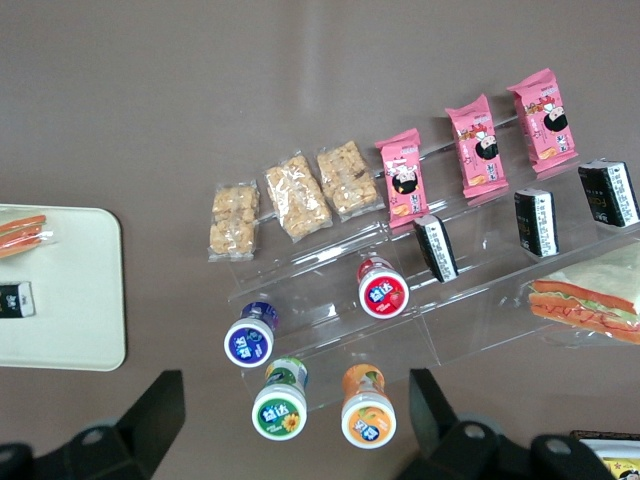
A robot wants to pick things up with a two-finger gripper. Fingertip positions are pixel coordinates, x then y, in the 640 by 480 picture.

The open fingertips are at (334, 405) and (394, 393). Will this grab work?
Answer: Yes

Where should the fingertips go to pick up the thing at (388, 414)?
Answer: [[331, 412], [401, 403]]

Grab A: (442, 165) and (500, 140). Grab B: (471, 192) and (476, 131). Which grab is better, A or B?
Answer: A

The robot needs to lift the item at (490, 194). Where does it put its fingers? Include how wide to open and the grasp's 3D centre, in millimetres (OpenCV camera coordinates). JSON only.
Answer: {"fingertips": [[444, 161], [497, 137]], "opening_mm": 78, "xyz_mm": [200, -124, 525]}

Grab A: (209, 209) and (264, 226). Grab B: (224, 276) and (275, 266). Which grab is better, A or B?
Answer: A

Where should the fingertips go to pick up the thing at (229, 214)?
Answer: [[207, 220], [265, 221]]

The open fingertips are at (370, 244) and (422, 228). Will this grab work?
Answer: No

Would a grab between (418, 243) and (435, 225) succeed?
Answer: No

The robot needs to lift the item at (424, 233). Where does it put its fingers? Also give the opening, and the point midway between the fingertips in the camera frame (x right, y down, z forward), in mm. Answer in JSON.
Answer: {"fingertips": [[413, 253], [452, 239]], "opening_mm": 50, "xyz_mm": [133, 7, 472]}

